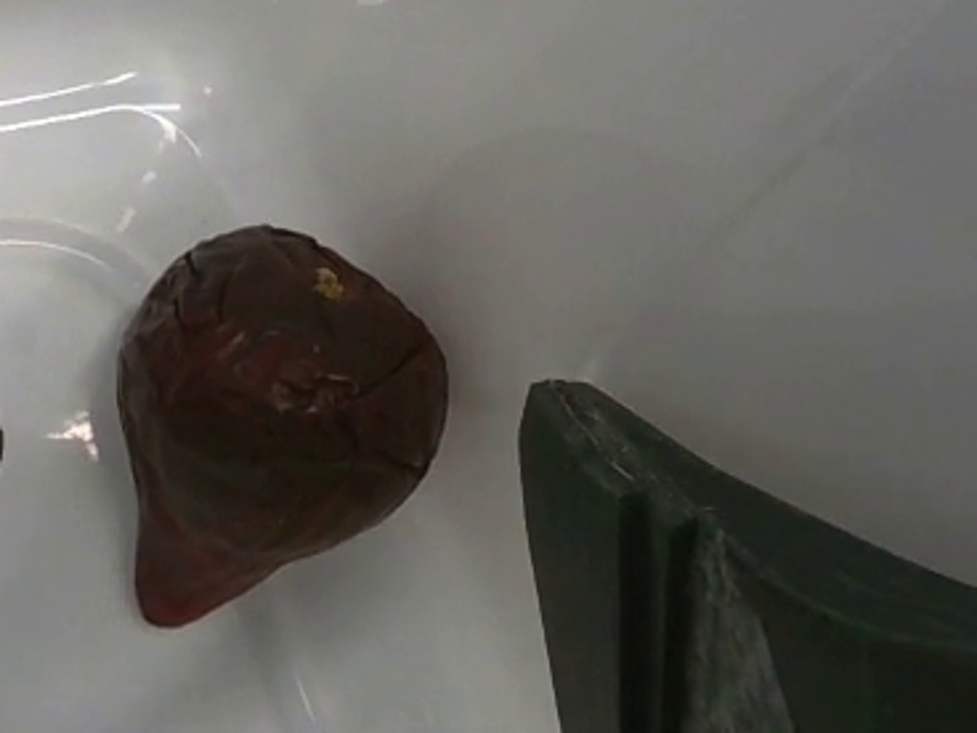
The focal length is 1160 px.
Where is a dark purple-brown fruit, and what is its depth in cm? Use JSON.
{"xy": [282, 359], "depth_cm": 16.0}
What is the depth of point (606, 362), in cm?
14.9
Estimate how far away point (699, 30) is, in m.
0.115
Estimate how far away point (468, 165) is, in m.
0.162
